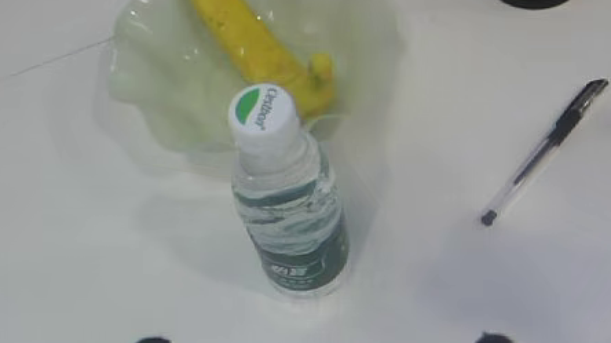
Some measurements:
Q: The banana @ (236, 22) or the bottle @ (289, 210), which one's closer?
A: The bottle, it seems.
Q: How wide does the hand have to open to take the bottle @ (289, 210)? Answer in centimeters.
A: It's about 5.7 cm across.
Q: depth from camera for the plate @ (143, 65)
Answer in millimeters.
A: It's about 533 mm away.
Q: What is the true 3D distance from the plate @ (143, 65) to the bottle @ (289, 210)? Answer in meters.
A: Roughly 0.242 m in a straight line.
